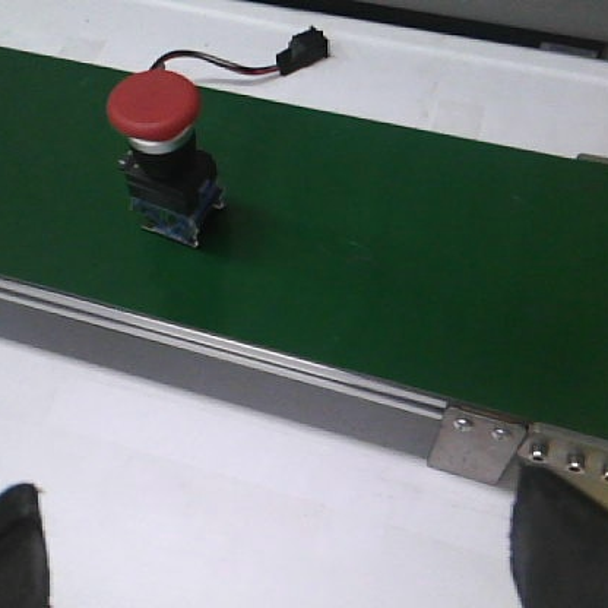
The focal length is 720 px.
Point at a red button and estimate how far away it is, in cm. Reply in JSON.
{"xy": [154, 103], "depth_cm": 28.6}
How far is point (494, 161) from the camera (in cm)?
36.4
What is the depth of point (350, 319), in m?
0.322
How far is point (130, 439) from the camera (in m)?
0.374
